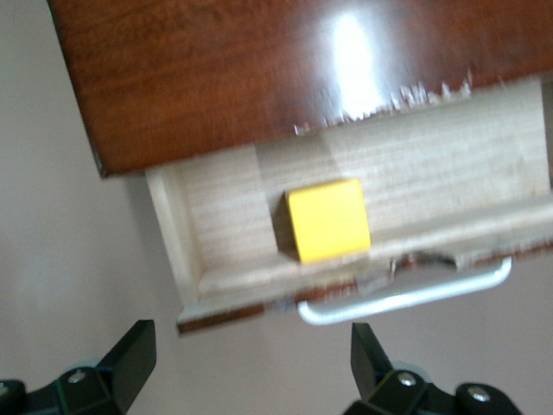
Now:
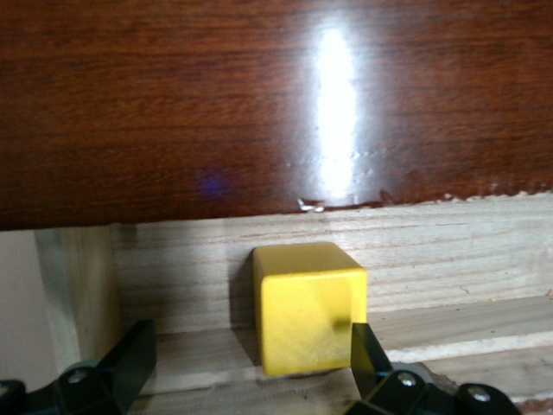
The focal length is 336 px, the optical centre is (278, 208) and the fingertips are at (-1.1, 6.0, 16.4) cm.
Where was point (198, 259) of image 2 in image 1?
[247, 203]
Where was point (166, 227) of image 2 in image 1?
[222, 183]
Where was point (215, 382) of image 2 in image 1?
[271, 277]
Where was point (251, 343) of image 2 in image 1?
[293, 254]
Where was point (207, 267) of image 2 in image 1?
[254, 208]
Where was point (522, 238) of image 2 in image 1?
[497, 148]
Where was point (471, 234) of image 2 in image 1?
[452, 153]
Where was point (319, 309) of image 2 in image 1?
[330, 213]
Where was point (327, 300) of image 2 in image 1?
[335, 206]
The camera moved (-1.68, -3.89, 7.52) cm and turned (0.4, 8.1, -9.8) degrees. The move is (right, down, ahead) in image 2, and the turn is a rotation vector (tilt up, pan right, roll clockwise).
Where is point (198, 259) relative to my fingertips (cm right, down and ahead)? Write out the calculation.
Same point in image 1: (247, 203)
Lens distortion: small
Corrected for the turn = (247, 203) rotated by (-0.4, -8.1, 9.8) degrees = (200, 196)
Shift in y = 196 - 259 = -63 px
Pixels from centre = 196 - 208 = -12 px
Depth = (focal length * move down - pixels from centre * move ahead) / shift = (336 * (-3.89) - (-12) * 7.52) / (-63) = (-1307.04 - (-90.24)) / (-63) = -1216.8 / (-63) = 19.3 cm
Right of the camera = (x - centre x) * depth / focal length = (198 - 278) * 19.3 / 336 = -4.6 cm
Down from the camera = (y - centre y) * depth / focal length = (259 - 208) * 19.3 / 336 = 2.9 cm
Offset = (right, down, depth) - fingertips = (-4.6, 2.9, 19.3) - (-1.1, 6.0, 16.4) = (-3.5, -3.1, 2.9) cm
Between the fingers? no
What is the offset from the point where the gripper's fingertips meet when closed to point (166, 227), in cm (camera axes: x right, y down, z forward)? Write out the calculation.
Same point in image 1: (222, 183)
Lens distortion: small
Corrected for the turn = (222, 183) rotated by (-0.4, -8.1, 9.8) degrees = (177, 171)
Shift in y = 171 - 227 = -56 px
Pixels from centre = 171 - 208 = -37 px
Depth = (focal length * move down - pixels from centre * move ahead) / shift = (336 * (-3.89) - (-37) * 7.52) / (-56) = (-1307.04 - (-278.24)) / (-56) = -1028.8 / (-56) = 18.4 cm
Right of the camera = (x - centre x) * depth / focal length = (166 - 278) * 18.4 / 336 = -6.1 cm
Down from the camera = (y - centre y) * depth / focal length = (227 - 208) * 18.4 / 336 = 1.0 cm
Offset = (right, down, depth) - fingertips = (-6.1, 1.0, 18.4) - (-1.1, 6.0, 16.4) = (-5.0, -5.0, 2.0) cm
Between the fingers? no
